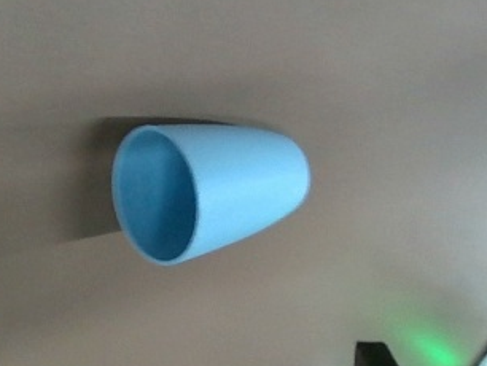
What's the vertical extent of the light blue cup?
7.7 cm.
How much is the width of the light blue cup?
6.9 cm.
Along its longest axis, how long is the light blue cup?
11.8 cm.
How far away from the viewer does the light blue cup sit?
37.2 cm.
